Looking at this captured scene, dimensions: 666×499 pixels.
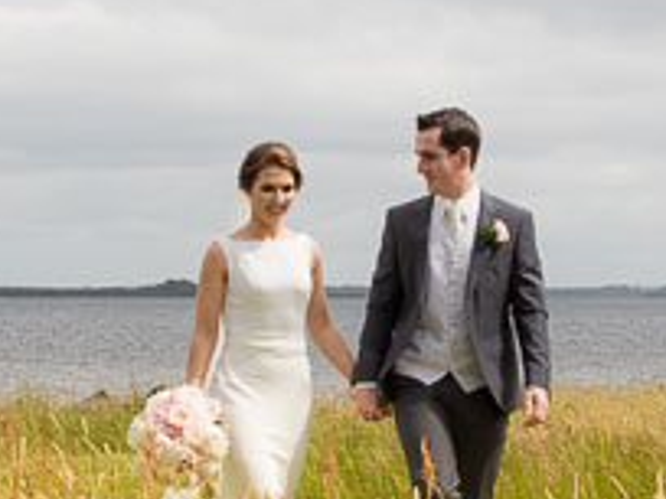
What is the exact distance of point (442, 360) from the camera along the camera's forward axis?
23.4 feet

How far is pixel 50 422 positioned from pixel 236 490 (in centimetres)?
853

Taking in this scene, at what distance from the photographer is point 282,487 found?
7329mm

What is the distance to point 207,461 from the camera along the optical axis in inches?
253

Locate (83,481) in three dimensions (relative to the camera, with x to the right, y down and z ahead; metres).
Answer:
(-1.37, 1.27, 8.30)

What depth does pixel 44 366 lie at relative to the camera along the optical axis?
2291 inches

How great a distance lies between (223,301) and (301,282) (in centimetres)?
40

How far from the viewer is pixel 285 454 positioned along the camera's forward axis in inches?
288

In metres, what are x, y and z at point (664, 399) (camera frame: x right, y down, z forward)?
(4.72, 2.25, 24.21)

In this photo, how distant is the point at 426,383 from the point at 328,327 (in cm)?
79

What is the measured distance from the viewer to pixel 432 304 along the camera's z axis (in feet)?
23.5

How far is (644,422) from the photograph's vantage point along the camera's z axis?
1793cm

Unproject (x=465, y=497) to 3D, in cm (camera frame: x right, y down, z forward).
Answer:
(57, 114, 731)

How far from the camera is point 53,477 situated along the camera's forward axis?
746 centimetres

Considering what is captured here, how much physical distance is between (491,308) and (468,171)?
66cm

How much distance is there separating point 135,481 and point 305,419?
292 centimetres

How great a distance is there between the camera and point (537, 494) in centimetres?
947
